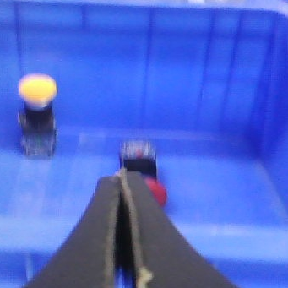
Measure the width of the yellow button located at (37, 91) from the image.
Options: 79 mm | 38 mm | 18 mm

38 mm

Along the viewing direction, how far away is the yellow button located at (37, 91)?
Options: 417 mm | 1896 mm | 4043 mm | 889 mm

417 mm

